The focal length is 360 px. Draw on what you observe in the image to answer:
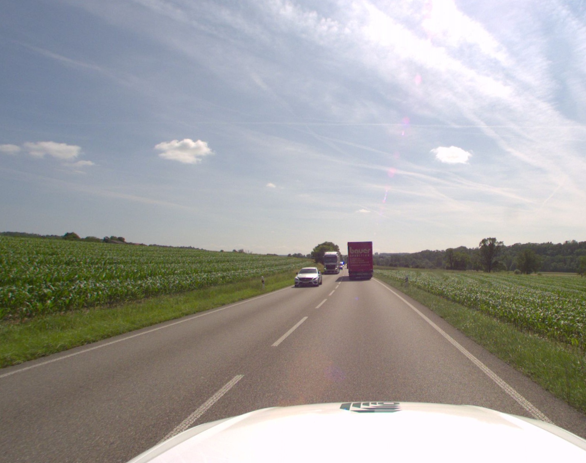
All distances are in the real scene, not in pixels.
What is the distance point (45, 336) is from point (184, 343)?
131 inches

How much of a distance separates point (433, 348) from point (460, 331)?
6.01 ft

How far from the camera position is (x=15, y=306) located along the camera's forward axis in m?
12.1

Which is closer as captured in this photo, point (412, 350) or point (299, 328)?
point (412, 350)

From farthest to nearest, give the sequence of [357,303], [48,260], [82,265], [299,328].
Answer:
[48,260] > [82,265] > [357,303] > [299,328]

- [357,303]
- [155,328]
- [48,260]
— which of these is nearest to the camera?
[155,328]

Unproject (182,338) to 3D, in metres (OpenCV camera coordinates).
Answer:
(-2.34, 2.35, 8.49)

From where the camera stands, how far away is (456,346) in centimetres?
601

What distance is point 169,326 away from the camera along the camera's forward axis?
33.9 feet

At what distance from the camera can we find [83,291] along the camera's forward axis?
14579 mm

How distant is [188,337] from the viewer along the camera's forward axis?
8.44m

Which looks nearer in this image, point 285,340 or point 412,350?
point 412,350

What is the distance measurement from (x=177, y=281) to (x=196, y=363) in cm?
1580

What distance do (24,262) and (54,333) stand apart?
57.2 ft

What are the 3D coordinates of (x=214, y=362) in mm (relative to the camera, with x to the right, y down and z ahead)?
(-1227, 2127, 6181)

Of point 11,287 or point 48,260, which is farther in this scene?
point 48,260

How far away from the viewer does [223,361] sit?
6.10m

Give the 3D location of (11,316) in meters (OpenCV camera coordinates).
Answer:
(-7.84, 2.50, 12.13)

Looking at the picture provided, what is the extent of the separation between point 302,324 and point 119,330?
14.1ft

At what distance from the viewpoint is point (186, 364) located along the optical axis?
20.0 ft

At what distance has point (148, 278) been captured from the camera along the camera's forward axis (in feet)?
69.1

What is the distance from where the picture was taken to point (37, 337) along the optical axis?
9051 mm

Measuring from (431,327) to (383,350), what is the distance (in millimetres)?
2593
